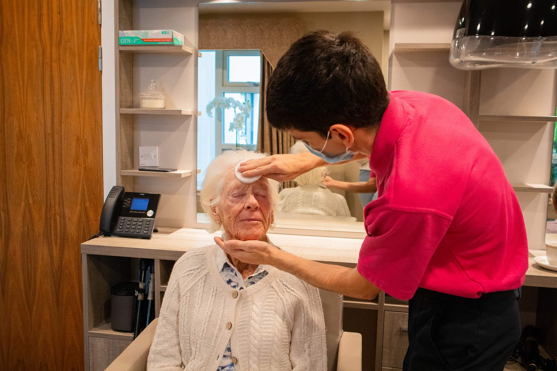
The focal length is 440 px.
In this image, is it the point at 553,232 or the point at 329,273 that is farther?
the point at 553,232

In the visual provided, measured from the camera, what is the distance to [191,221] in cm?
284

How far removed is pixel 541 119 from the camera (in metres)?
2.28

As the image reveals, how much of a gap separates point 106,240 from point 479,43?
2102 mm

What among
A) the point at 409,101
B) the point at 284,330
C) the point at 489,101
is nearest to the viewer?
the point at 409,101

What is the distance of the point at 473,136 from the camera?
3.57ft

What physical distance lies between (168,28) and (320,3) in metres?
0.94

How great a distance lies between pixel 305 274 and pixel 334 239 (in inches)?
53.3

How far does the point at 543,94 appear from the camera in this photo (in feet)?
8.00

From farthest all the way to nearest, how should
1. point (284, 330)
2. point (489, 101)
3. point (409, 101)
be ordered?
1. point (489, 101)
2. point (284, 330)
3. point (409, 101)

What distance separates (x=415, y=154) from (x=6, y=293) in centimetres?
279

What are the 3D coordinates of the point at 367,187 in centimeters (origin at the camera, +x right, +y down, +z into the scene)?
(50, 1, 249)

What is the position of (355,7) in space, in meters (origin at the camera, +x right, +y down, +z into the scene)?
(0.43, -1.00, 2.48)

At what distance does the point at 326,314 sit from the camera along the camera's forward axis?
1759mm

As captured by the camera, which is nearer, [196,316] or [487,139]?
[196,316]

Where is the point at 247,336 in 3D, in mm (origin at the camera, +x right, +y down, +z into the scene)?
(-110, 531, 1552)

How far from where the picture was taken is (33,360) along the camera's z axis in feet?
9.30

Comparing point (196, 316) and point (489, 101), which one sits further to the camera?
point (489, 101)

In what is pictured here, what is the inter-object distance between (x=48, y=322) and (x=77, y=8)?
1.94 metres

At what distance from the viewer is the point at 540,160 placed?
8.13 ft

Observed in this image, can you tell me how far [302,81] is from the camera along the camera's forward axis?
99 cm

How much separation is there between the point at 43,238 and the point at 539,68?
294 cm

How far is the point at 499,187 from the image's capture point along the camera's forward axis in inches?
42.3
